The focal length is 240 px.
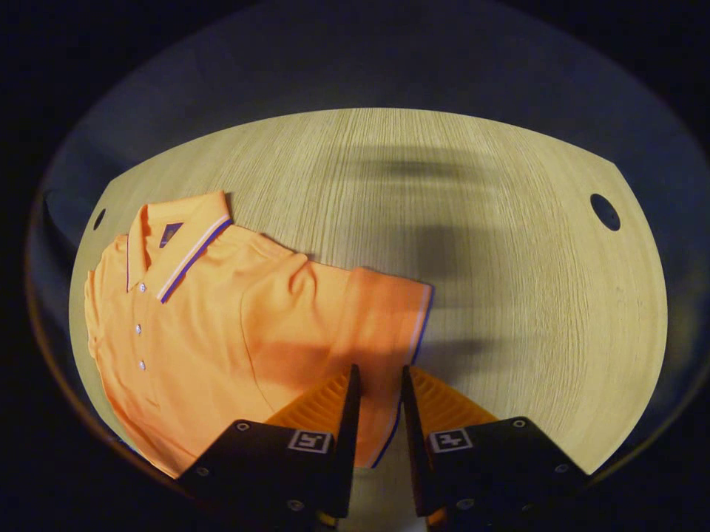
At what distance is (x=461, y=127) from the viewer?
218 millimetres

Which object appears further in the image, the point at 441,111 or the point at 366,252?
the point at 441,111

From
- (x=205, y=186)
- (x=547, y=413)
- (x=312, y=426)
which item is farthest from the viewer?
(x=205, y=186)

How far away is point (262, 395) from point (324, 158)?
0.236 m

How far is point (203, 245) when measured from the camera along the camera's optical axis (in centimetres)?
18.2

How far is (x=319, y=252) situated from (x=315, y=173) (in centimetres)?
9.1

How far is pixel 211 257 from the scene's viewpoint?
180 mm

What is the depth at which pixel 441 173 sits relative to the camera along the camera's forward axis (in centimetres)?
19.3

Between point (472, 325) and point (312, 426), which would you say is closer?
point (312, 426)

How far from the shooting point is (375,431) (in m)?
0.122

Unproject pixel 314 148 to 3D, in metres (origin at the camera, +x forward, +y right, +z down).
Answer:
(0.218, -0.044, -0.138)

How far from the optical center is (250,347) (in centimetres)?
15.2

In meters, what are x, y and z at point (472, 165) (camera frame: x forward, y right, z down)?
(0.195, 0.114, -0.114)

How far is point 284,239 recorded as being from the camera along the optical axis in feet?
0.597

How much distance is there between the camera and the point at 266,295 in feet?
0.530

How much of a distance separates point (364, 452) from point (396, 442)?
0.078 feet

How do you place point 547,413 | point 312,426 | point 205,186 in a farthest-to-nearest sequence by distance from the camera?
point 205,186 > point 547,413 > point 312,426

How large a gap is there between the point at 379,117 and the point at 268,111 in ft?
0.504

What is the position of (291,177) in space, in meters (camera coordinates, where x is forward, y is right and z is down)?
(0.205, -0.061, -0.094)

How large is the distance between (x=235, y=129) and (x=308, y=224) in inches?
9.44

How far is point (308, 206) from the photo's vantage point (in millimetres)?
191

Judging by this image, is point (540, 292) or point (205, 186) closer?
point (540, 292)

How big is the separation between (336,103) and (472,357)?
0.343 m
